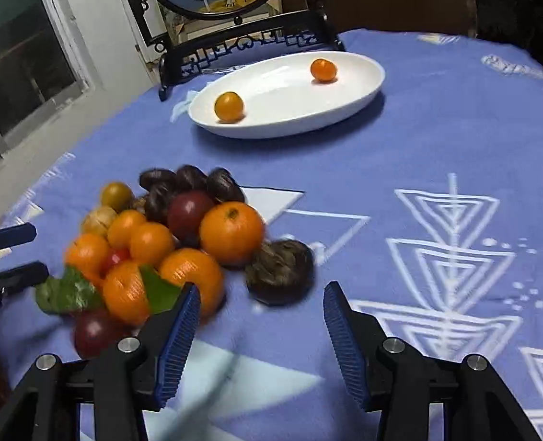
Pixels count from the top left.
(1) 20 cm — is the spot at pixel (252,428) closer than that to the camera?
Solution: yes
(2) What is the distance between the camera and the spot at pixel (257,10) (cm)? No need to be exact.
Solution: Approximately 113 cm.
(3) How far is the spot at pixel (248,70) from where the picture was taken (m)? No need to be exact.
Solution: Roughly 0.44 m.
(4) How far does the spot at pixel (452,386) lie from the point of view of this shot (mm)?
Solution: Estimated at 61 mm.
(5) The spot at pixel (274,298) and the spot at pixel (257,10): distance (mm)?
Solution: I get 1410 mm.
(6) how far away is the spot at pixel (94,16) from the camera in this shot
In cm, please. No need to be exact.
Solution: 100 cm, roughly.
